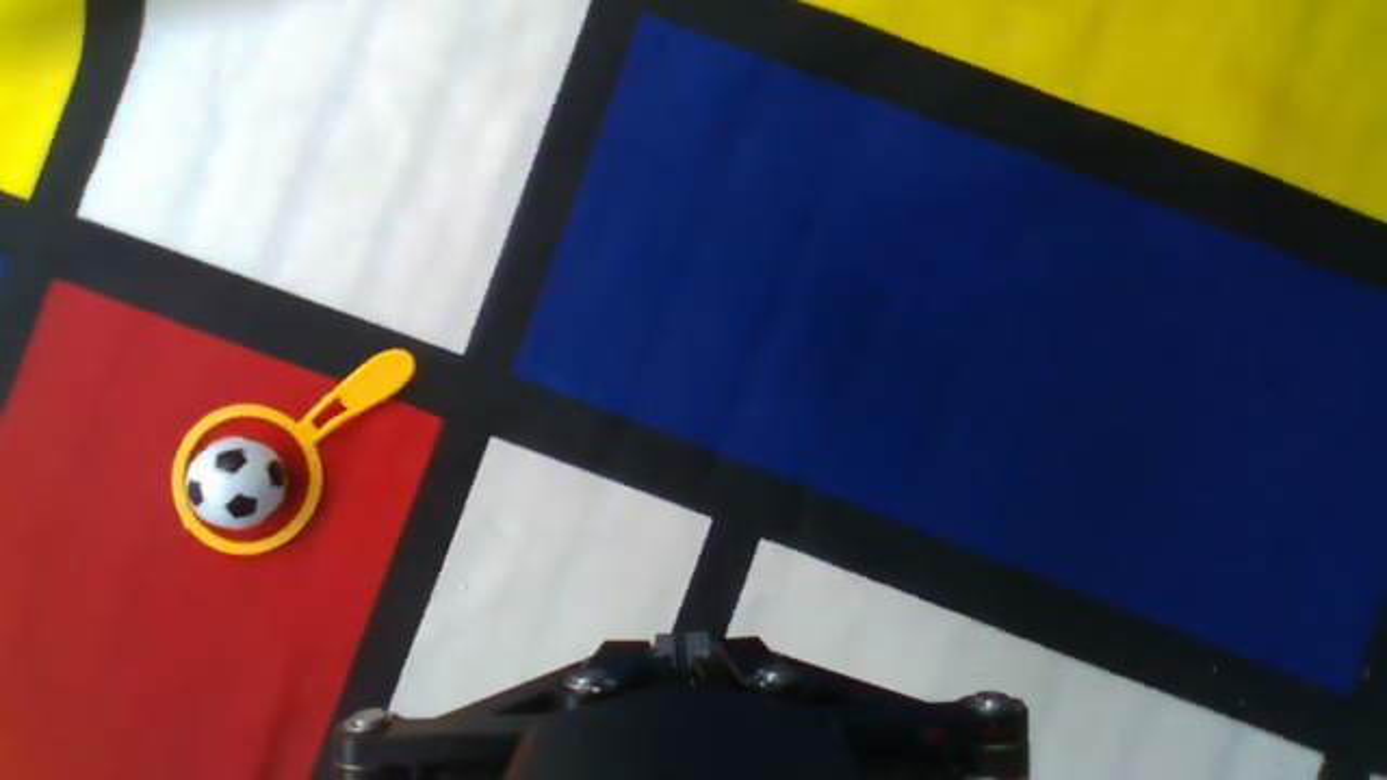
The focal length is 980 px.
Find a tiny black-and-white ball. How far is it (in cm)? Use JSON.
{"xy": [239, 477], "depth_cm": 37.0}
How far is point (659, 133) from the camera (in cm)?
40.2
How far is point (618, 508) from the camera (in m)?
0.399
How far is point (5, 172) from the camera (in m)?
0.400
